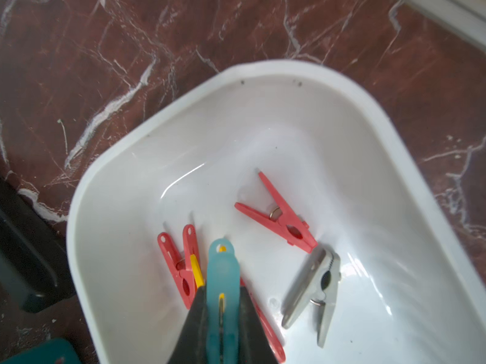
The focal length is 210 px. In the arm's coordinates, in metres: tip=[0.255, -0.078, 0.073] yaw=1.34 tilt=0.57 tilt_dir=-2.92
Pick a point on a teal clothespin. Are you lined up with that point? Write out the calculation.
Teal clothespin: pixel (223, 274)
Going straight down, the gripper lands at: (222, 297)
Offset right in the image ≈ 0.005 m
Offset up in the image ≈ 0.015 m
Image right, in the arm's axes = (cos(yaw), sin(yaw)) = (cos(1.34), sin(1.34)) = (0.229, 0.973)
Image up, in the arm's axes = (-sin(yaw), cos(yaw)) = (-0.973, 0.229)
Move = offset right × image right + offset up × image up = 0.005 × (0.229, 0.973) + 0.015 × (-0.973, 0.229) = (-0.013, 0.008) m
New position = tip + move = (0.255, -0.078) + (-0.013, 0.008) = (0.242, -0.070) m
Length of the move = √((-0.013)² + 0.008²) = 0.015 m
Lined up (within 0.02 m)? 0.015 < 0.02, so yes
